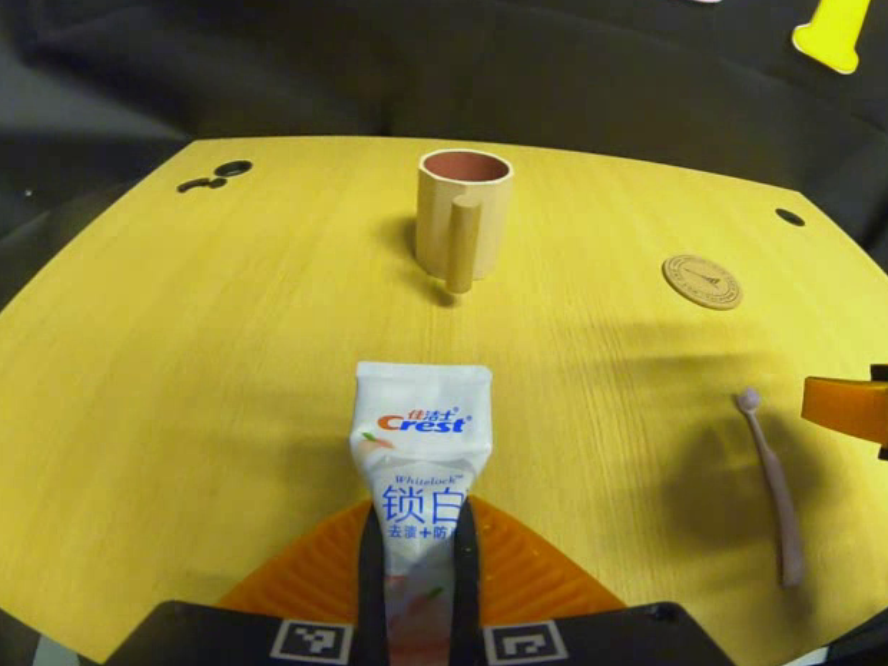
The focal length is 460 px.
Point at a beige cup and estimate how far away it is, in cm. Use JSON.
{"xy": [467, 248], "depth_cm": 33.1}
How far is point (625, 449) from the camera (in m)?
0.26
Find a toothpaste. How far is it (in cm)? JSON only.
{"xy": [423, 403], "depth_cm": 14.7}
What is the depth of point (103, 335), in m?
0.32
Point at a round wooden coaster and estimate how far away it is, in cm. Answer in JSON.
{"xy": [696, 277], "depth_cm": 40.7}
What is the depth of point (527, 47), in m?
0.50
